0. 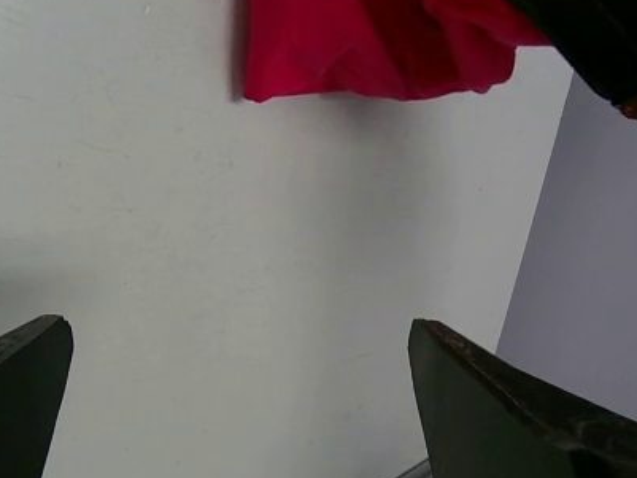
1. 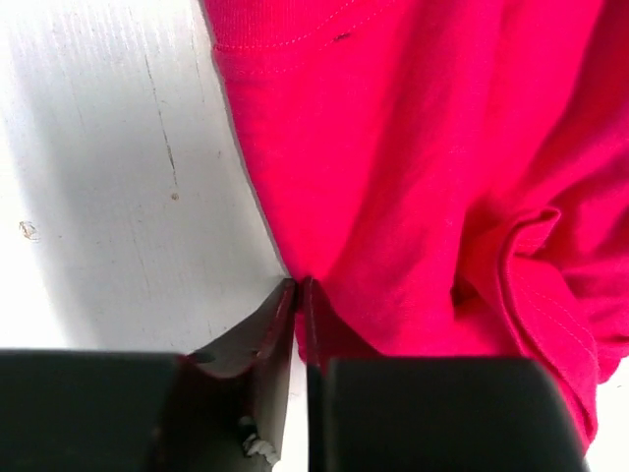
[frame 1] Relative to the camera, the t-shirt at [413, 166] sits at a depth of 0.12 metres.
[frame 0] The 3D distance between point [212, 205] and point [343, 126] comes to 0.12 metres.
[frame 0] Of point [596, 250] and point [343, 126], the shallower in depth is point [343, 126].
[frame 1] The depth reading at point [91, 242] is 0.13 metres.
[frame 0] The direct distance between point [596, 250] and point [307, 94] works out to 0.57 metres.
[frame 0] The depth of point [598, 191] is 0.80 metres.
